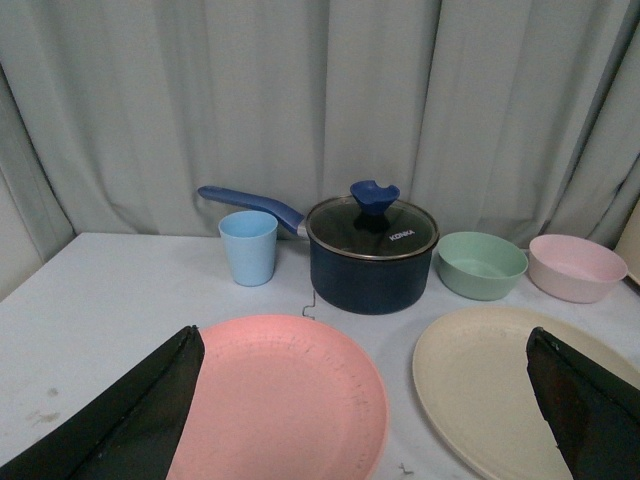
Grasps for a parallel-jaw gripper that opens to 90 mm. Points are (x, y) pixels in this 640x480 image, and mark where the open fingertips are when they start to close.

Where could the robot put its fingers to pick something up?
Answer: [[504, 273], [532, 279]]

